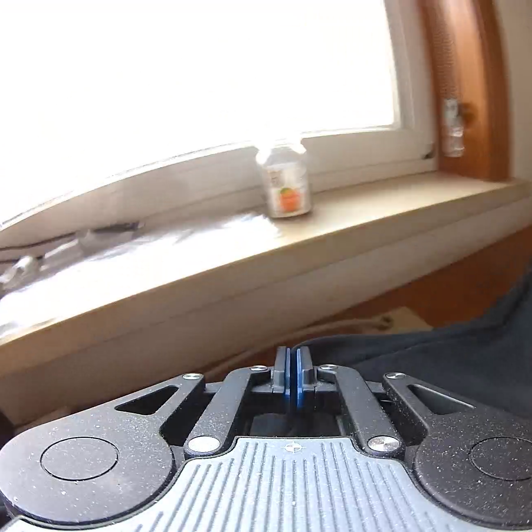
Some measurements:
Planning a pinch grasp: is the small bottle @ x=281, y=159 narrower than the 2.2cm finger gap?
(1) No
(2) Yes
1
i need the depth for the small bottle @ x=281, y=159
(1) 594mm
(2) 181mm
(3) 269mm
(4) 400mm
3
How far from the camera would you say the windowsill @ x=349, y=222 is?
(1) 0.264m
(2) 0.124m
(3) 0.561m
1
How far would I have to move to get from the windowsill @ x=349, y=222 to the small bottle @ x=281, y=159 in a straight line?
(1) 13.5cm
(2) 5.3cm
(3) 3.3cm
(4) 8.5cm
4
